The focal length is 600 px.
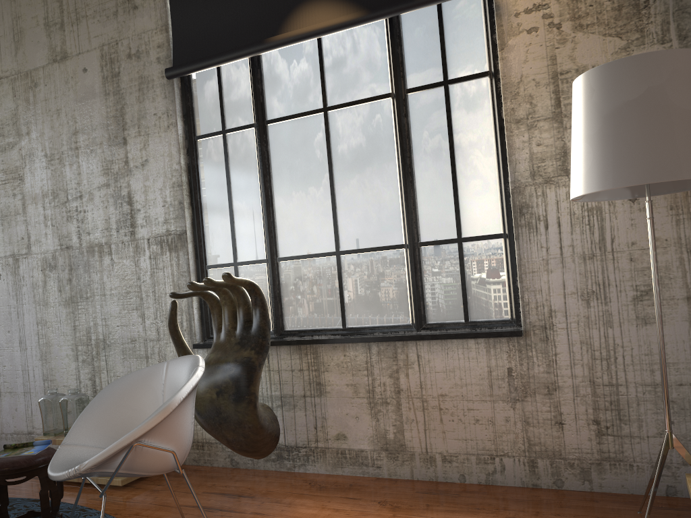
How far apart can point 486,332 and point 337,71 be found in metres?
2.10

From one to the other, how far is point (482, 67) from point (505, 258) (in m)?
1.23

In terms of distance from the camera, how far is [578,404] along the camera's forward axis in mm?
3555

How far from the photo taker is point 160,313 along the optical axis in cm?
487

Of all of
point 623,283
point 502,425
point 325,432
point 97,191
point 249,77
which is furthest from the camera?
point 97,191

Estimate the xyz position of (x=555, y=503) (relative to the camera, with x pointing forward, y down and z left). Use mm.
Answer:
(3415, 1286, -1196)

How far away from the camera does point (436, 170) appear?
13.0ft

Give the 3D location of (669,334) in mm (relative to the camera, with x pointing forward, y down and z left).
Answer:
(3343, 313, -1809)

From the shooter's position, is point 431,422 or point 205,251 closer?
point 431,422

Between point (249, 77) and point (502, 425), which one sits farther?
point (249, 77)

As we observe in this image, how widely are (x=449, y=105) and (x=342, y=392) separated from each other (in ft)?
6.83

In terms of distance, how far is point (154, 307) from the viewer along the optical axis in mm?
4897

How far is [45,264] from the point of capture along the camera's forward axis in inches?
213

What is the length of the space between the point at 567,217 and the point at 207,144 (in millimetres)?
2784

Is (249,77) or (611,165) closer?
(611,165)

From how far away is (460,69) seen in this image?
12.7ft

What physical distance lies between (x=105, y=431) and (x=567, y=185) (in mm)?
2988

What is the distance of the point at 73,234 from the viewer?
525cm

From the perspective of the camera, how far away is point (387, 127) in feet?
13.5

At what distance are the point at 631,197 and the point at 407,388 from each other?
1.81 meters

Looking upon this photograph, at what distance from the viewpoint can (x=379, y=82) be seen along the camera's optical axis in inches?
162

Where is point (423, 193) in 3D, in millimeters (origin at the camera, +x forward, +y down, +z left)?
(4020, -572, -524)

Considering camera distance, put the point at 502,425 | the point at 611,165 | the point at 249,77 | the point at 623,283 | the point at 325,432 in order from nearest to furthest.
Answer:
the point at 611,165
the point at 623,283
the point at 502,425
the point at 325,432
the point at 249,77
